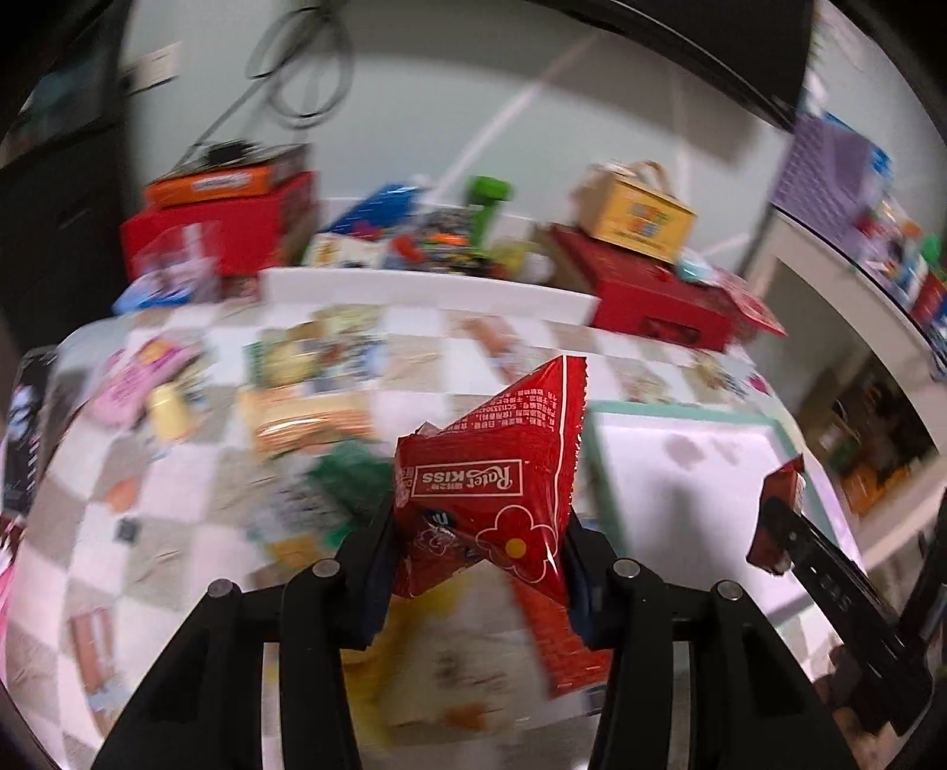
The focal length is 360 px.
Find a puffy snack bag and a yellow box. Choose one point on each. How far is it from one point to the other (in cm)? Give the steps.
Puffy snack bag: pixel (481, 487), depth ~ 8.7 cm
Yellow box: pixel (626, 212), depth ~ 53.9 cm
Offset across the image ~ 45.8 cm
Depth offset = 53.9 - 8.7 = 45.2 cm
Total distance = sqrt(offset across the image**2 + depth offset**2) = sqrt(45.8**2 + 45.2**2) = 64.3 cm
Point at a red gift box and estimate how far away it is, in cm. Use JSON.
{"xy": [267, 228], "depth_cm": 39.7}
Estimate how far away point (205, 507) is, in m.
0.193
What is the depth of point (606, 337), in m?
0.421
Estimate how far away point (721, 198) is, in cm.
59.2
